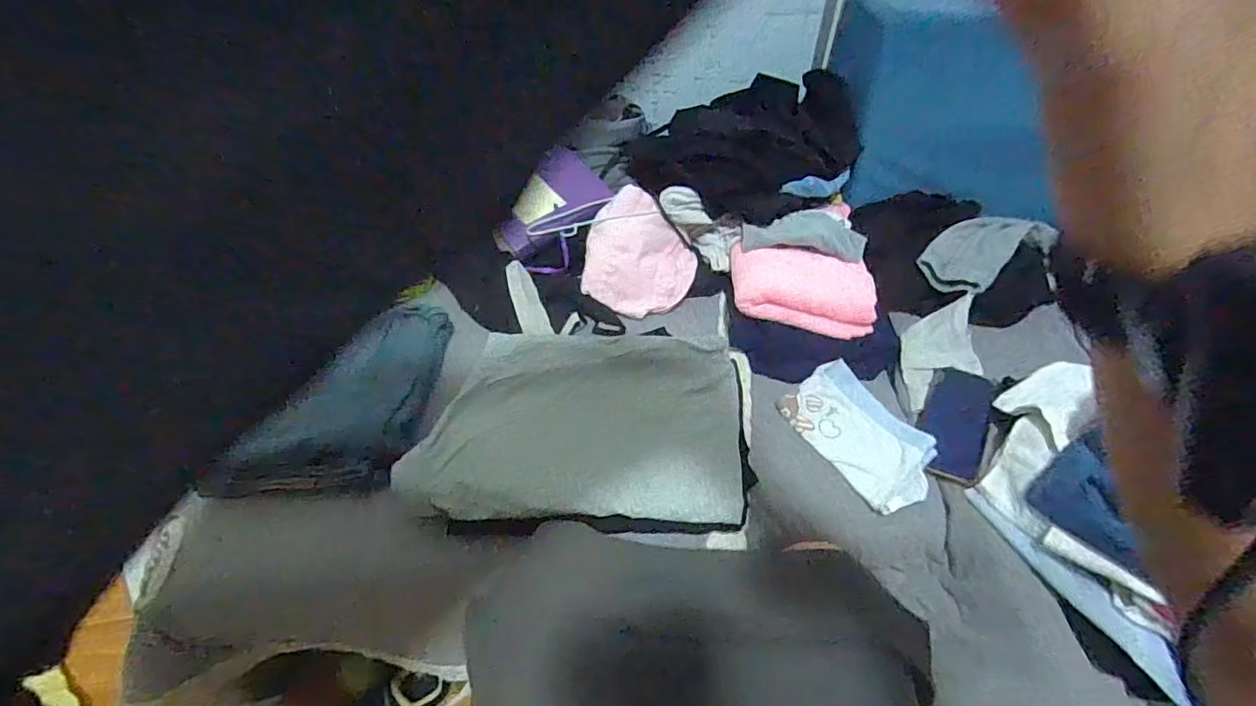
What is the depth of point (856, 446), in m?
0.658
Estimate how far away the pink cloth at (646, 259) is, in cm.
80.9
